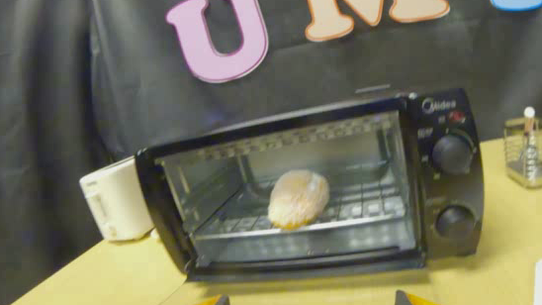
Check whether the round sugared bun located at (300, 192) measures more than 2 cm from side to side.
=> yes
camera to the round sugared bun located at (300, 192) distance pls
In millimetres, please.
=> 317 mm
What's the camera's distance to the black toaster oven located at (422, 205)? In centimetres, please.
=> 28.3 cm
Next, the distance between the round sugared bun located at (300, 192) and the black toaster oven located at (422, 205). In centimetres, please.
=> 11.9 cm
